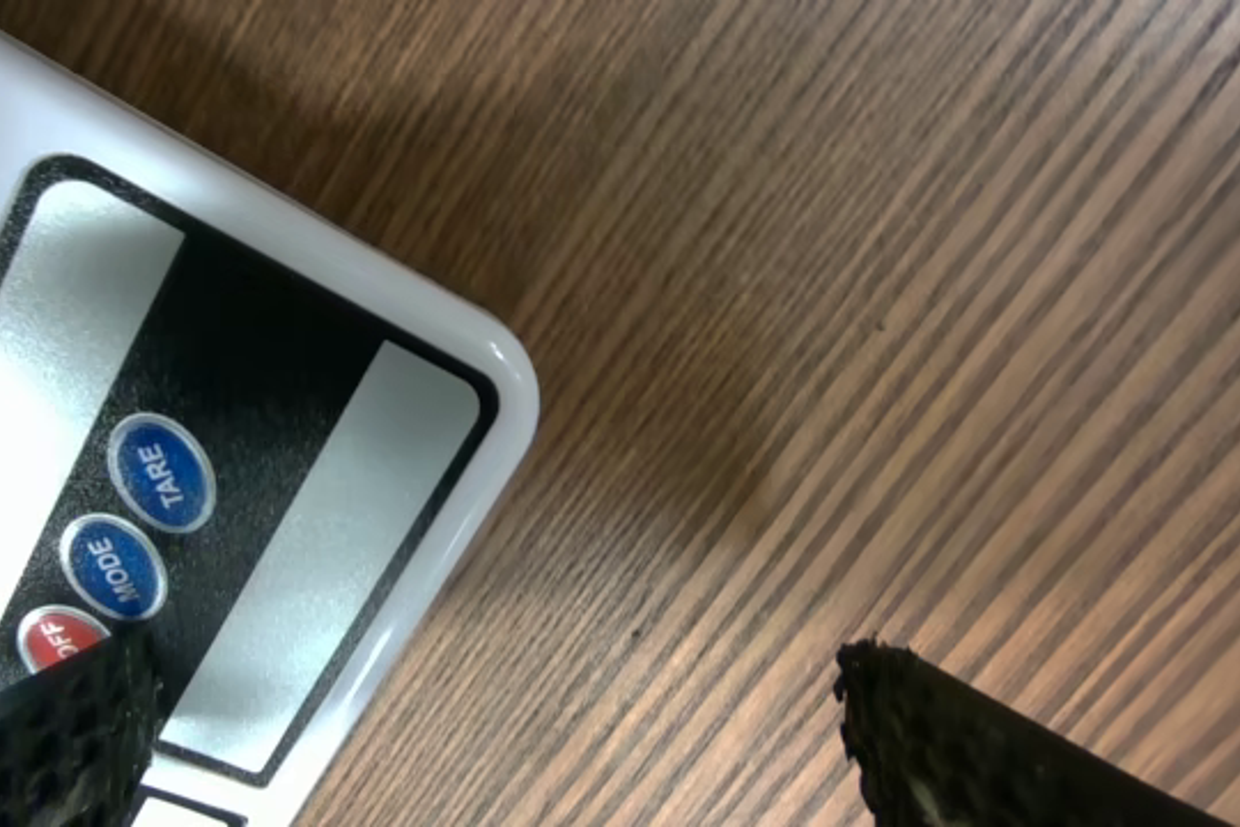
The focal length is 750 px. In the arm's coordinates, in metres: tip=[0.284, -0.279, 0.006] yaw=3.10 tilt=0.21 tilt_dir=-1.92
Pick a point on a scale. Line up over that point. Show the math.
Scale: at (150, 414)
Going straight down, the gripper lands at: (502, 598)
Gap right in the image ~ -0.042 m
Gap up in the image ~ 0.035 m
Image right, in the arm's axes = (cos(yaw), sin(yaw)) = (cos(3.10), sin(3.10)) = (-0.999, 0.042)
Image up, in the arm's axes = (-sin(yaw), cos(yaw)) = (-0.042, -0.999)
Move = gap right * image right + gap up * image up = -0.042 * (-0.999, 0.042) + 0.035 * (-0.042, -0.999) = (0.040, -0.037) m
Target = tip + move = (0.284, -0.279) + (0.040, -0.037) = (0.324, -0.316) m
Distance to move = sqrt(0.040**2 + (-0.037)**2) = 0.054 m
Already lined up (within 0.02 m)? 0.054 >= 0.02, so no
